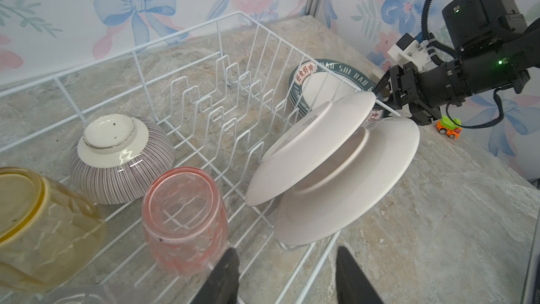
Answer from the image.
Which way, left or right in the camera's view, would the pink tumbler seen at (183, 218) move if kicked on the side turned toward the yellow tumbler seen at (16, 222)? right
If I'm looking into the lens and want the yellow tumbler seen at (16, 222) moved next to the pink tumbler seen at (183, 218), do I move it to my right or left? left
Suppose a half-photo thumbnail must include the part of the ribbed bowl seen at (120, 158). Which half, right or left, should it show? left
